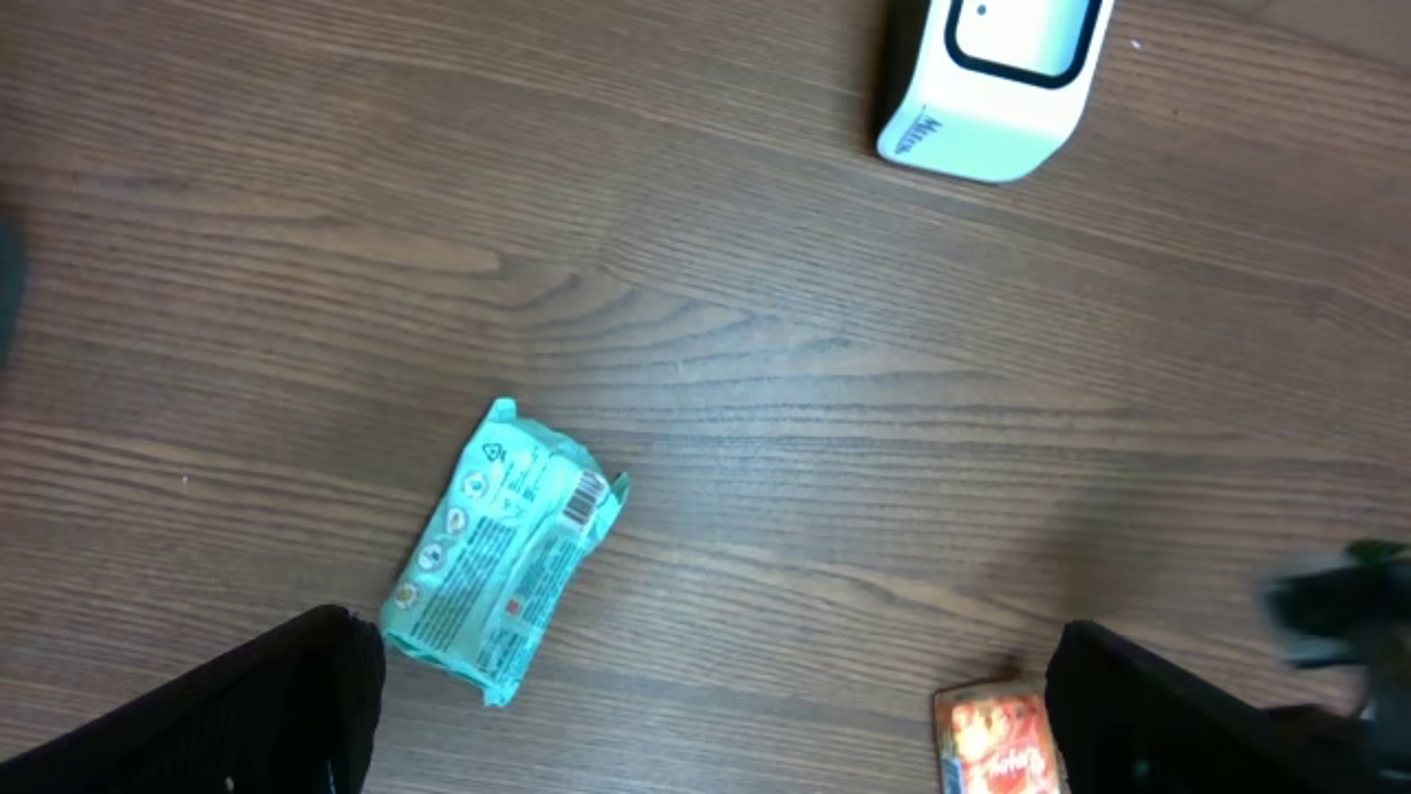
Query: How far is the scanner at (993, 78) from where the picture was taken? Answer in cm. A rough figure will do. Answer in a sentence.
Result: That's 33 cm.
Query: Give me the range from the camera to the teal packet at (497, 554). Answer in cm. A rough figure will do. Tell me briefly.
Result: Roughly 33 cm.
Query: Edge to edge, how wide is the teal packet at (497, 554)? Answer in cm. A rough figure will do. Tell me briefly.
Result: Around 7 cm across.
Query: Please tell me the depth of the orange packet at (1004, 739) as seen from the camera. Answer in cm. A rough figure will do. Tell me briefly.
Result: About 37 cm from the camera.
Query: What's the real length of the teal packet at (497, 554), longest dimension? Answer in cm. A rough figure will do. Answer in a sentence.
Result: That's around 11 cm.
